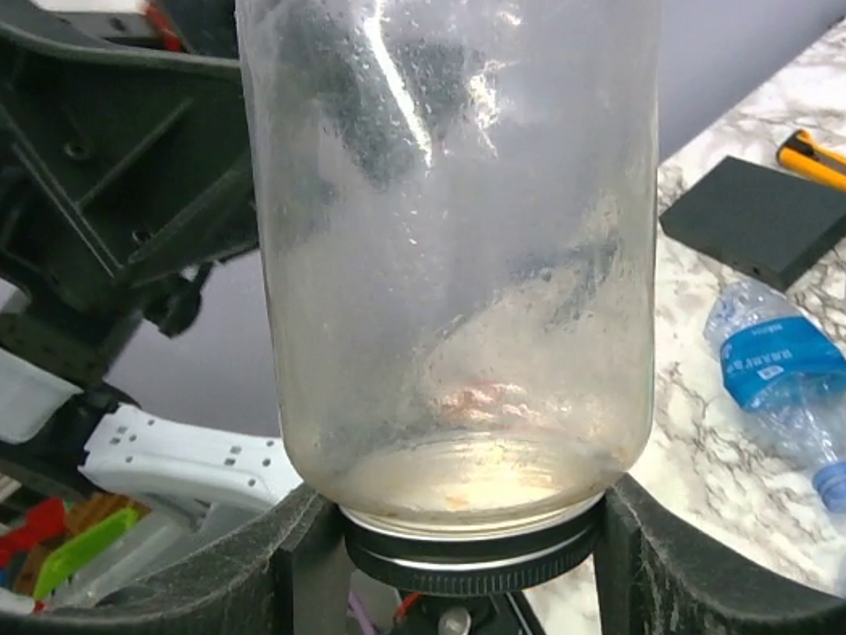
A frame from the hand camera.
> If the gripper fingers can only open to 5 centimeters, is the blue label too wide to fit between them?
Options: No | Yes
Yes
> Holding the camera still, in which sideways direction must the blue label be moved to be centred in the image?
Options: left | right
left
